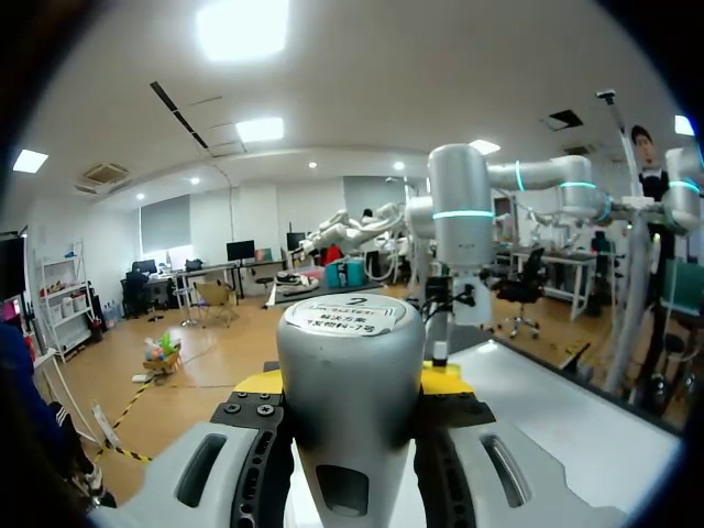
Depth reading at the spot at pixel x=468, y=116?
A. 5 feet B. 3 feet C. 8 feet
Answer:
C
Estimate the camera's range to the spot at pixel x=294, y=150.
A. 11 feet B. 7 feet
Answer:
A
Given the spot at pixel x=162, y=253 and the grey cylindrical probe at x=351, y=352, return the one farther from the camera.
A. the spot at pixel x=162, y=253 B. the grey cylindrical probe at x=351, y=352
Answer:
A
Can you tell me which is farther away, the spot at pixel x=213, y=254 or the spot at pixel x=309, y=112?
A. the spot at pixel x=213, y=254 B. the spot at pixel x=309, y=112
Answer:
A
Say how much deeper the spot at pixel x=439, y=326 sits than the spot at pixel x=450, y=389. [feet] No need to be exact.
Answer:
1 foot
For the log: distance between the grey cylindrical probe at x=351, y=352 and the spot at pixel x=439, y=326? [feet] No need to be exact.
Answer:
1 foot
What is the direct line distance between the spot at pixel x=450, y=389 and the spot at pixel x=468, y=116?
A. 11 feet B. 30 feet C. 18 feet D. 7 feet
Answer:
A
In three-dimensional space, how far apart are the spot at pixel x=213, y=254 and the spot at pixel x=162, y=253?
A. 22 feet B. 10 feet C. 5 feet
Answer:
C
